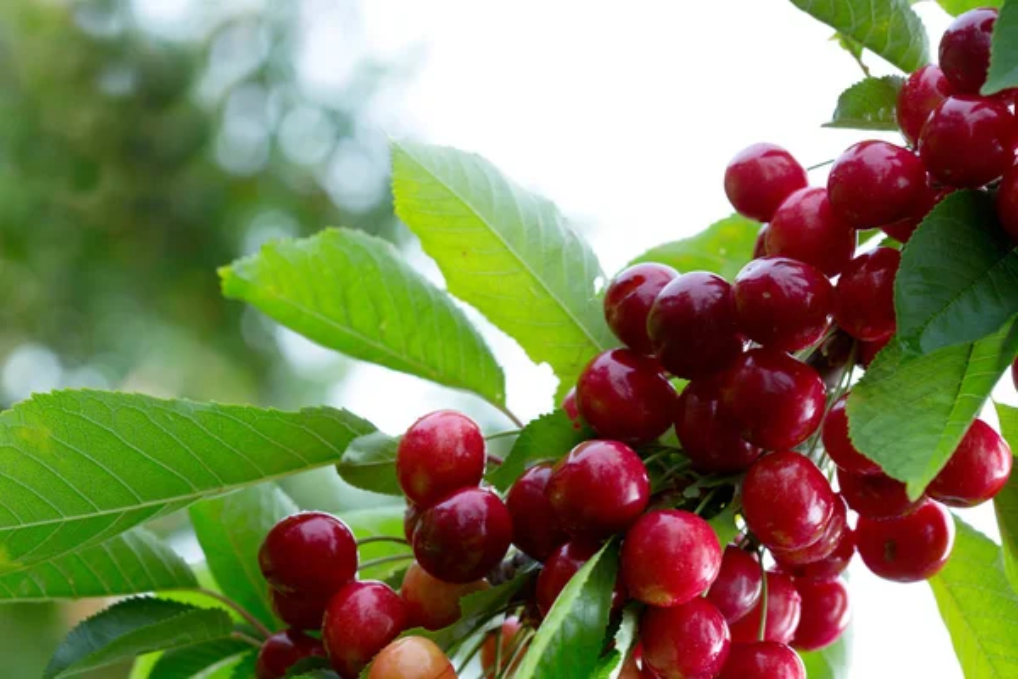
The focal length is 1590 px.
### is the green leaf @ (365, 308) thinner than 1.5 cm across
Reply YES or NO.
NO.

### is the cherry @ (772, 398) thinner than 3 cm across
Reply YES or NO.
YES.

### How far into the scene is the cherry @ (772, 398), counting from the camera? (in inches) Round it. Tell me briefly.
The cherry @ (772, 398) appears at a camera distance of 12 in.

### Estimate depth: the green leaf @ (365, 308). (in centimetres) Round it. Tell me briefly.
In this image, the depth of the green leaf @ (365, 308) is roughly 39 cm.

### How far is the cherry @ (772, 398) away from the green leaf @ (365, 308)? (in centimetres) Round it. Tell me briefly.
A straight line from the cherry @ (772, 398) to the green leaf @ (365, 308) would be 13 cm long.

